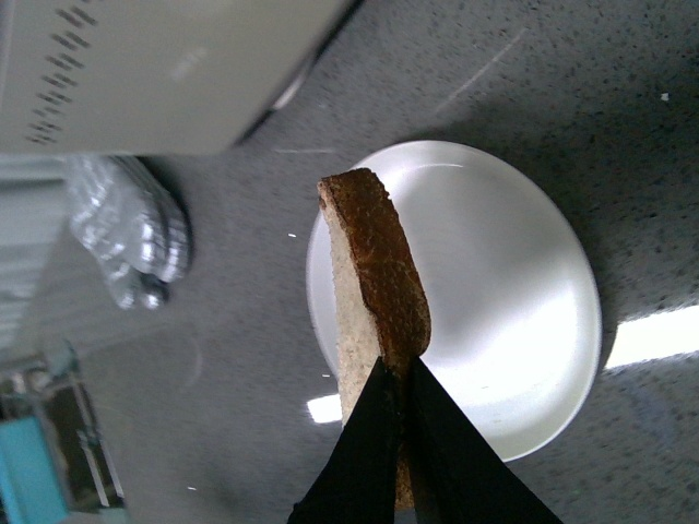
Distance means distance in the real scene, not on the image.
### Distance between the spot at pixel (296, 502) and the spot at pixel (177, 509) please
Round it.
Roughly 33 cm.

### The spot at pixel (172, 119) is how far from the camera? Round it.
Roughly 28 cm.

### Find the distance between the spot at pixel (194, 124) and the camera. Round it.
Roughly 29 cm.

